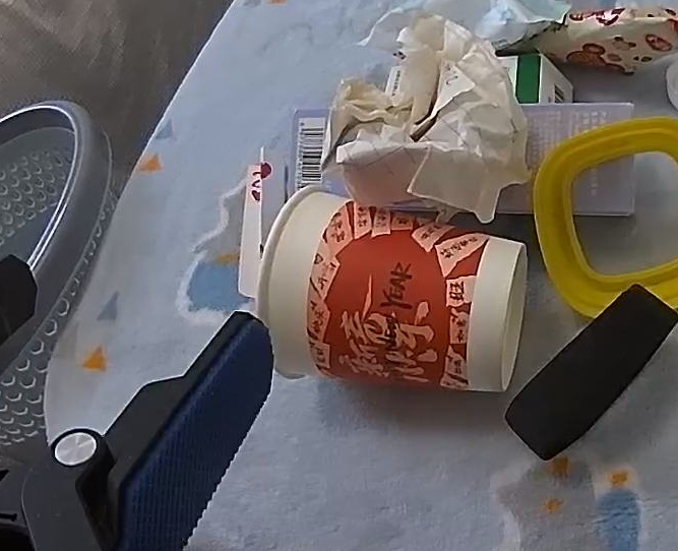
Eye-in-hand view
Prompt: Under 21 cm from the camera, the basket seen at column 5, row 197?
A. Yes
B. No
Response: B.

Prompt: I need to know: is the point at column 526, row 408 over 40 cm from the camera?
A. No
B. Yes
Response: A.

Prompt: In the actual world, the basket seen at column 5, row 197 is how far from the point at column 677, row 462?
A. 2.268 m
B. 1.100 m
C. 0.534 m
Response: C.

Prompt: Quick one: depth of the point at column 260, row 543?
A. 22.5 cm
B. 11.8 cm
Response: A.

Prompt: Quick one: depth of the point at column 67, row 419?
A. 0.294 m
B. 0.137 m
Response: A.

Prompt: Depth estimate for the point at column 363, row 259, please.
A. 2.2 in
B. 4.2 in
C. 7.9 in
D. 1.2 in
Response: C.

